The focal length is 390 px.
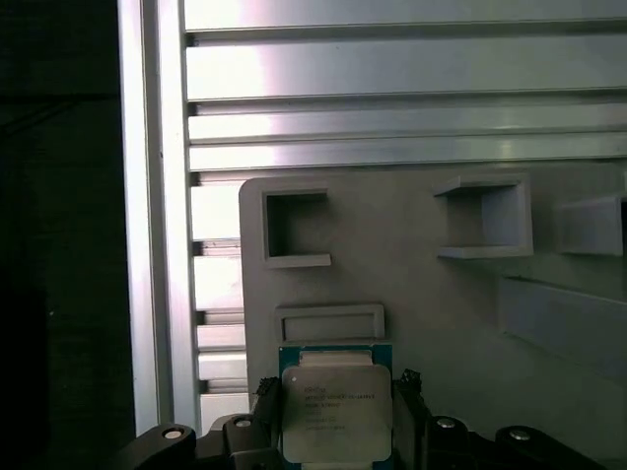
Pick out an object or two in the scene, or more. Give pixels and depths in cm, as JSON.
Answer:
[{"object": "fixture", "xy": [443, 314], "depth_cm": 21.7}]

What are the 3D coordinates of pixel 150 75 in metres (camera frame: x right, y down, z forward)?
(-0.094, -0.092, 0.224)

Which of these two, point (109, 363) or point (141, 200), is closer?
point (141, 200)

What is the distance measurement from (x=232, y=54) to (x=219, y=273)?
12.5 centimetres

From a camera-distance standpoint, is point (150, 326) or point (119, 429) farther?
point (119, 429)

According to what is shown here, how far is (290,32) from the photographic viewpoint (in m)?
0.23

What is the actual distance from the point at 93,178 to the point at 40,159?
0.16 m

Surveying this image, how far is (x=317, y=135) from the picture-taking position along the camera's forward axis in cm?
22.5

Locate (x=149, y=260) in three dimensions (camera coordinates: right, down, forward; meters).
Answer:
(-0.094, 0.015, 0.222)

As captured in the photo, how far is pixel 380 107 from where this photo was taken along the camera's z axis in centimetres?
22.6

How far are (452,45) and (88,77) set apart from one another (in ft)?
3.70

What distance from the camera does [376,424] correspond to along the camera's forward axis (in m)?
0.15

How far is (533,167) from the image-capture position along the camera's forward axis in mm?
221

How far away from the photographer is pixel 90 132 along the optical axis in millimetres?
1057

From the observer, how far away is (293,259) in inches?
7.02

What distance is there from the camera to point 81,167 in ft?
3.47

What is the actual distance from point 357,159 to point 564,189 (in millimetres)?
118
